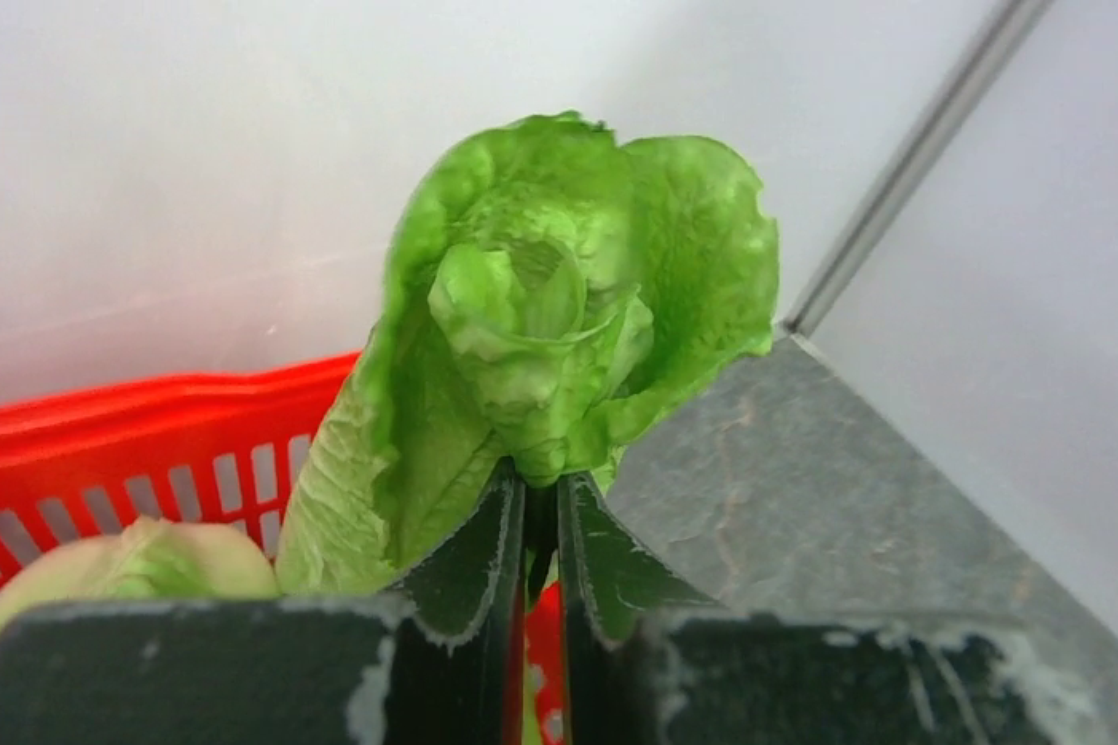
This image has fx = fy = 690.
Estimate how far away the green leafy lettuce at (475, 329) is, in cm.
13.3
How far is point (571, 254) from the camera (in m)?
0.120
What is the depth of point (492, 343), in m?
0.111
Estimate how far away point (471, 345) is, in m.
0.112
